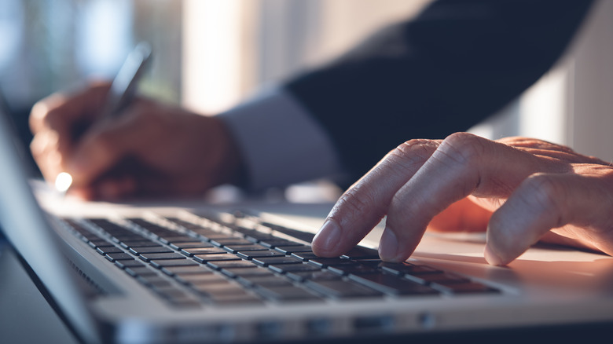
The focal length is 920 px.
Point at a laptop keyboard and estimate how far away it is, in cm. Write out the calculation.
Location: (254, 264)
Endpoints: (62, 220), (496, 292)
Apparent span = √((496 - 62)² + (292 - 220)²) = 440 px
True span ≈ 23.0 cm
Depth = focal length × true span / apparent span = 920 × 23.0 / 440 = 48.1 cm
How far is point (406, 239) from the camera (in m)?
0.51
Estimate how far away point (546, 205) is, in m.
0.49
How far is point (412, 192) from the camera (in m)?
0.51
